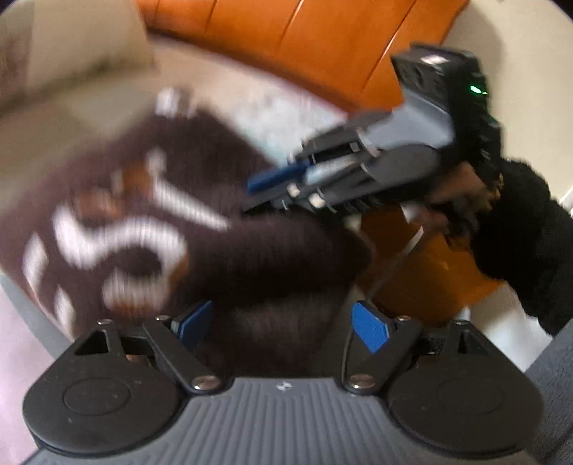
Operator: What distance separates point (126,346) from the dark brown sweater near (229,243) in centimetres? Roughly is fine.
Robot: 11
Operator: Give the depth of the dark brown sweater near (229,243) relative to the camera. Answer in centimetres. Roughly is fine.
Robot: 18
Operator: Estimate how far from the lens point (447,98) is. Answer in centimetres. Roughly is fine.
Robot: 11
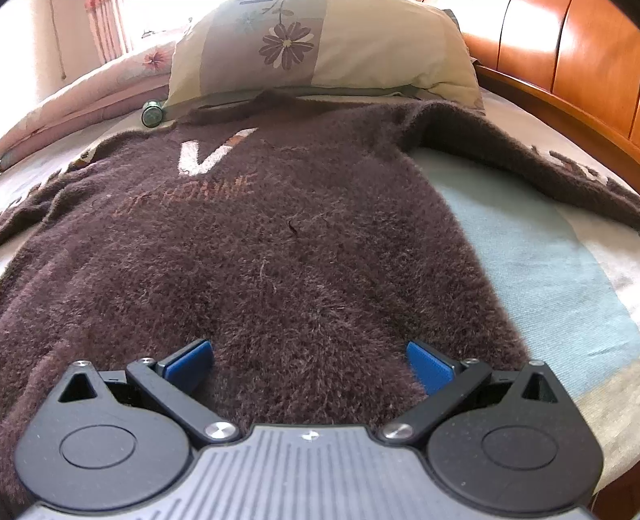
Operator: What distance separates the pillow near (321,49) from the brown sweater near (256,255) in centimetres? Roughly is fine.
Robot: 52
Operator: Give the depth of the bed near (542,271) relative to the camera. Answer in centimetres. Roughly is fine.
Robot: 18
Operator: Estimate how far from the lens the brown sweater near (256,255) is. Answer in centimetres. Roughly is fine.
Robot: 19
